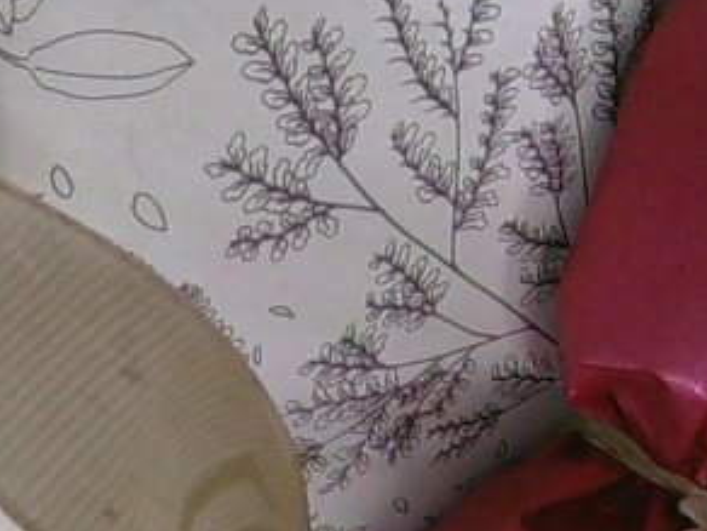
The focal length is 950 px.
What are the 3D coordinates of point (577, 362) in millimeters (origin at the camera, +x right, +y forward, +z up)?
(37, 162, -16)

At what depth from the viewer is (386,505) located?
180 millimetres

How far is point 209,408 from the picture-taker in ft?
0.283

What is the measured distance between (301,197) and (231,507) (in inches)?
2.35

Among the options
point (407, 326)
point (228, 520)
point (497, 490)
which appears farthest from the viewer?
point (497, 490)

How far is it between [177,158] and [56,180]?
0.054ft

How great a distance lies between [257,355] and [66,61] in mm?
55

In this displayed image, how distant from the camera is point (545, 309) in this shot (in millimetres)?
179

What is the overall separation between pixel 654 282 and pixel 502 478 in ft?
0.185

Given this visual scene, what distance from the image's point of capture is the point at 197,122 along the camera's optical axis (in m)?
0.122

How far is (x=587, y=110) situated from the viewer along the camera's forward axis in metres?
0.161

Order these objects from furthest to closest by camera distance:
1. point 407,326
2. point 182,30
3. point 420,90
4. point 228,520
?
point 407,326 > point 420,90 > point 182,30 > point 228,520

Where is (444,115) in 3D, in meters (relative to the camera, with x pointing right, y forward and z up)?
(0.013, 0.145, 0.022)

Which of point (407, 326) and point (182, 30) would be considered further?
point (407, 326)

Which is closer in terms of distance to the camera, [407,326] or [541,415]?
[407,326]

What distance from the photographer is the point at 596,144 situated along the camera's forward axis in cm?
16.6

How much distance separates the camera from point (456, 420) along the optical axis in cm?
18.0

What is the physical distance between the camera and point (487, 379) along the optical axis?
17.9 centimetres

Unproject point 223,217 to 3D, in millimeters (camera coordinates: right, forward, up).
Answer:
(-18, 131, 7)

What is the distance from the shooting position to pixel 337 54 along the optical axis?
0.130 metres

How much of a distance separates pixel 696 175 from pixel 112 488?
0.346 ft

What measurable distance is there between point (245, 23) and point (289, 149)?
0.019 metres
